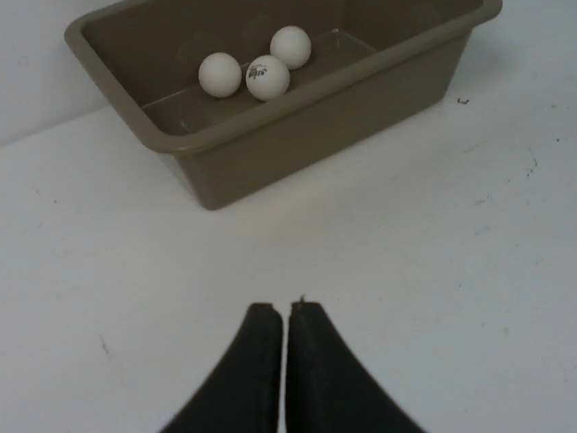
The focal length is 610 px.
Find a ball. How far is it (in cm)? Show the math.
Position in the image: (291, 42)
Edge pixels: (275, 33), (308, 59)
Size in pixels = sqrt((308 - 275)^2 + (59 - 33)^2) = 42 px
Real size ≈ 4.0 cm
Distance = focal length * real size / size in pixels = 610 * 4.0 / 42 = 58.1 cm
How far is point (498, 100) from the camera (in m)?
0.544
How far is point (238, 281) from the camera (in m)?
0.419
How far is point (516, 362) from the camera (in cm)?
35.8
